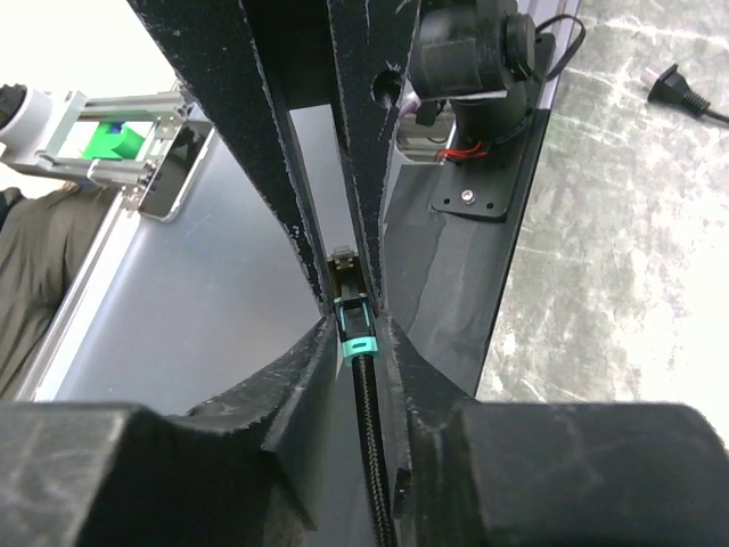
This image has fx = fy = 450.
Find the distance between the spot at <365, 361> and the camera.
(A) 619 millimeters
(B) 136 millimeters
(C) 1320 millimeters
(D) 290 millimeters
(B)
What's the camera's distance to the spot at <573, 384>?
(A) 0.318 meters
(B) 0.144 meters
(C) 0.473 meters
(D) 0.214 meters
(A)
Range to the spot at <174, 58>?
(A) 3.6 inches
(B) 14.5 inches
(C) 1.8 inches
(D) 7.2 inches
(A)
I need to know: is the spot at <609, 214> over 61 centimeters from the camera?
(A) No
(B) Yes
(A)
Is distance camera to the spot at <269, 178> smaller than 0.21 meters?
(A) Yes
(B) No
(A)
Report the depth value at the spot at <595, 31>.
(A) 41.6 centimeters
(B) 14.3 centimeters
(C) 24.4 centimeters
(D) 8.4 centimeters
(A)
